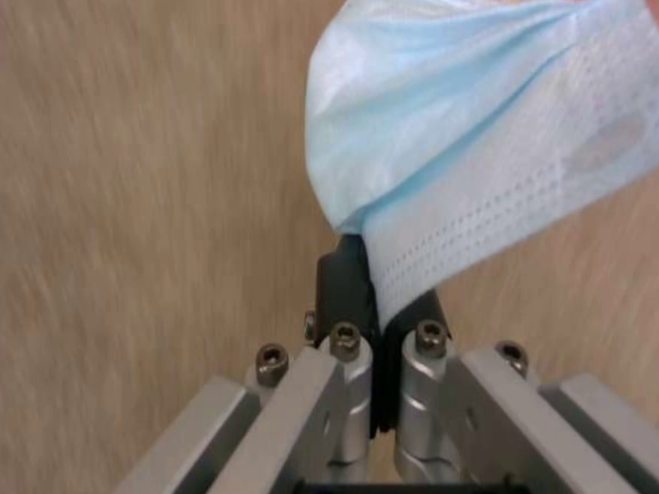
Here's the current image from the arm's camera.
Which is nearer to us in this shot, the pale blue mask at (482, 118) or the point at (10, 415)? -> the pale blue mask at (482, 118)
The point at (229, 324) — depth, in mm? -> 225 mm
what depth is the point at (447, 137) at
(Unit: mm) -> 105 mm
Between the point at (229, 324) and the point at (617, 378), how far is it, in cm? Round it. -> 24 cm
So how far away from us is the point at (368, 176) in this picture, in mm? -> 116 mm
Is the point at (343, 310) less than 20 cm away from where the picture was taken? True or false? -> true
